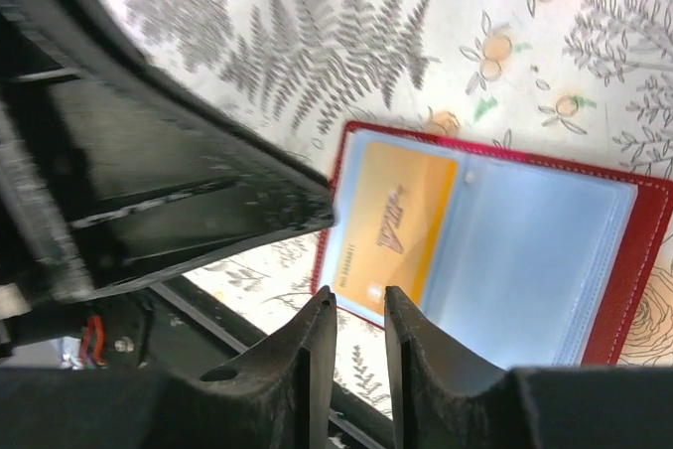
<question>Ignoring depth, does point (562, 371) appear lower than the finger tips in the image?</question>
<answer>yes</answer>
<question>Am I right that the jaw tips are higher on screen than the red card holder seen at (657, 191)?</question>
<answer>no</answer>
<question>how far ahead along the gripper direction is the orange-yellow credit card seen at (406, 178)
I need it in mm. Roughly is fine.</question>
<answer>83</answer>
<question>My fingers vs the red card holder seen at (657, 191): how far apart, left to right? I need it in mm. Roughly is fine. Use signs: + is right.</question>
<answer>114</answer>
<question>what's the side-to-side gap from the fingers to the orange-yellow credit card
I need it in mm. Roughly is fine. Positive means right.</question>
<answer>23</answer>
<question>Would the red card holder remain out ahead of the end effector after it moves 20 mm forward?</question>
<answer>yes</answer>
